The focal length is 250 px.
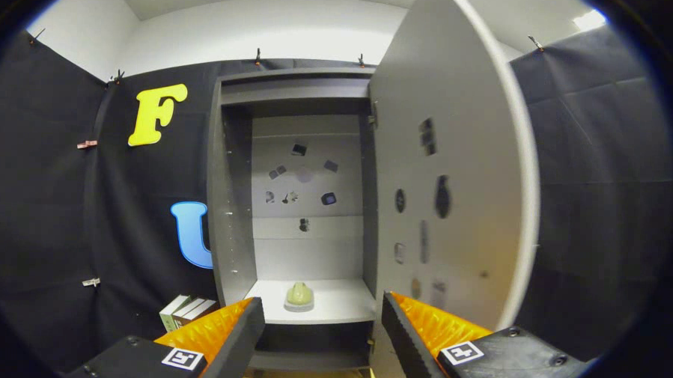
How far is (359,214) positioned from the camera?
76.9 cm

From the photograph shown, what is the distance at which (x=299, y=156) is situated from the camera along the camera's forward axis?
2.505 ft

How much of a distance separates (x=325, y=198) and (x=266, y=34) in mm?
927

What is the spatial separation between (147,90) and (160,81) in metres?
0.077

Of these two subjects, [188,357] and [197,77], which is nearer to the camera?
[188,357]

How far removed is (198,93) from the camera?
792 mm

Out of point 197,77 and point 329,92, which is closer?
point 329,92

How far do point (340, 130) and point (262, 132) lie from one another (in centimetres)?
25.5

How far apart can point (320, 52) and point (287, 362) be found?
133.4 centimetres

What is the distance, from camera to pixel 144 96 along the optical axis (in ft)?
2.423

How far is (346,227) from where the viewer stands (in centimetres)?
76.1

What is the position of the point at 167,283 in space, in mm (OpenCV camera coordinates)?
(-667, 427, 734)

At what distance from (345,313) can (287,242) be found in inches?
12.89

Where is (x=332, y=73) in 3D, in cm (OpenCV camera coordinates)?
(-0.7, -29.6, 49.5)

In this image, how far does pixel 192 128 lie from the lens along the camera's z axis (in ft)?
2.577

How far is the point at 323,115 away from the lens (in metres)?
0.780

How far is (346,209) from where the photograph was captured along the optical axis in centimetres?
76.6

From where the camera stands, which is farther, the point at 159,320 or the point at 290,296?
the point at 159,320

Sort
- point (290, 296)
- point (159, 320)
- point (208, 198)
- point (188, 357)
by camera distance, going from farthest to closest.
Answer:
point (159, 320) > point (290, 296) > point (208, 198) > point (188, 357)

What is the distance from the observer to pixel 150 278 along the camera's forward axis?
28.22 inches

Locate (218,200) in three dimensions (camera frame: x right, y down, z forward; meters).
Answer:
(-0.244, 0.027, 0.467)

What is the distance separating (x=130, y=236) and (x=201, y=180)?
42.9cm

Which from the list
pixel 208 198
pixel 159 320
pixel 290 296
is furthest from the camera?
pixel 159 320
